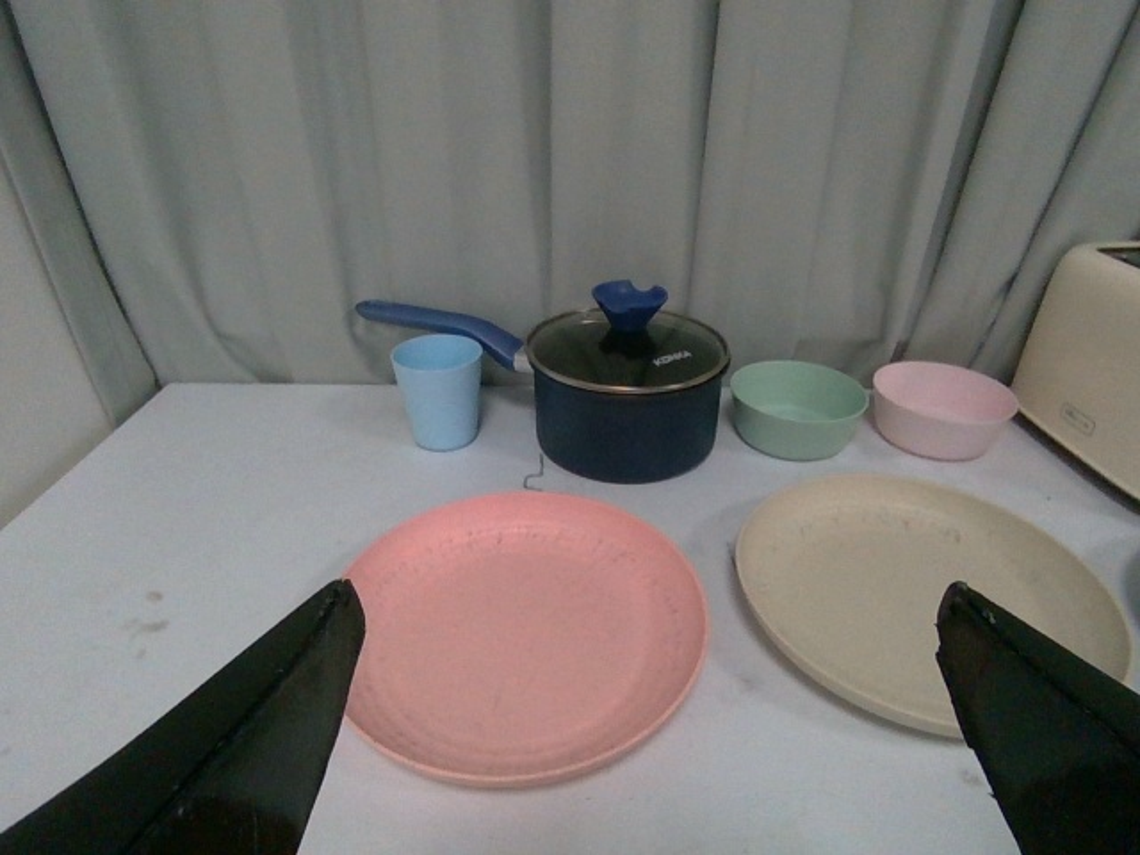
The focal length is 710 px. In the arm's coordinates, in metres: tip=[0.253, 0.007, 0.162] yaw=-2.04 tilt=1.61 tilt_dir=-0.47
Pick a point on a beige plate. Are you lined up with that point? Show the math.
Beige plate: pixel (848, 560)
Spot straight below the gripper: below the picture
Error right in the picture ~ 0.189 m
Error up in the picture ~ 0.318 m
Picture right, in the arm's axes = (cos(yaw), sin(yaw)) = (cos(-2.04), sin(-2.04)) = (-0.452, -0.892)
Picture up, in the arm's axes = (-sin(yaw), cos(yaw)) = (0.892, -0.452)
Move = error right * picture right + error up * picture up = 0.189 * (-0.452, -0.892) + 0.318 * (0.892, -0.452) = (0.198, -0.312) m
New position = tip + move = (0.253, 0.007) + (0.198, -0.312) = (0.451, -0.305) m
Length of the move = sqrt(0.198**2 + (-0.312)**2) = 0.370 m
Lined up (within 0.02 m)? 0.370 >= 0.02, so no
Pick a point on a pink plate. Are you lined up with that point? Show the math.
Pink plate: pixel (537, 640)
Spot straight below the gripper: below the picture
Error right in the picture ~ -0.024 m
Error up in the picture ~ 0.246 m
Picture right, in the arm's axes = (cos(yaw), sin(yaw)) = (cos(-2.04), sin(-2.04)) = (-0.452, -0.892)
Picture up, in the arm's axes = (-sin(yaw), cos(yaw)) = (0.892, -0.452)
Move = error right * picture right + error up * picture up = -0.024 * (-0.452, -0.892) + 0.246 * (0.892, -0.452) = (0.230, -0.090) m
New position = tip + move = (0.253, 0.007) + (0.230, -0.090) = (0.483, -0.083) m
Length of the move = sqrt(0.230**2 + (-0.090)**2) = 0.247 m
Lined up (within 0.02 m)? 0.247 >= 0.02, so no
